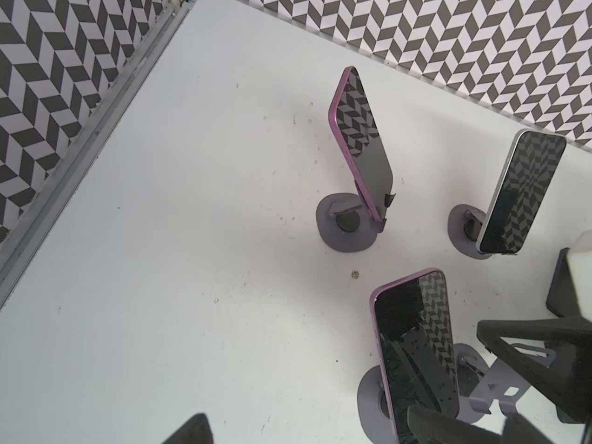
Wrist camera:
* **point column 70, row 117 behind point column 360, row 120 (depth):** 4.3in
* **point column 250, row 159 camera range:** 17.6in
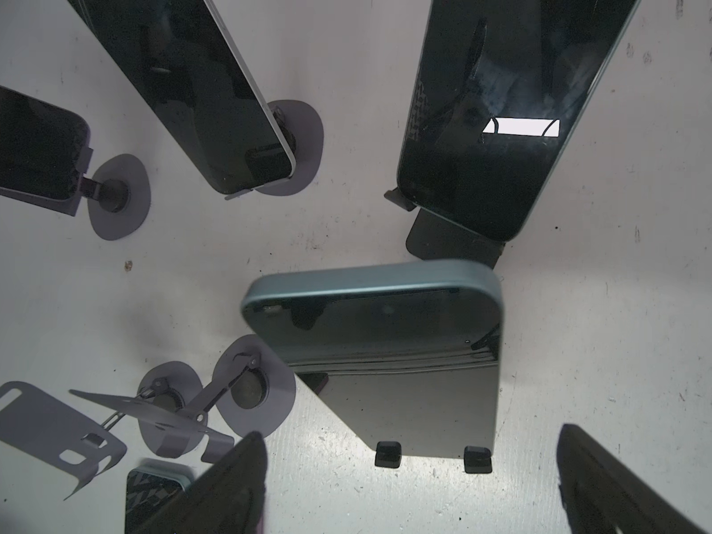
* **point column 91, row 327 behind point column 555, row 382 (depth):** 5.6in
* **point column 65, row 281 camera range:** 14.1in
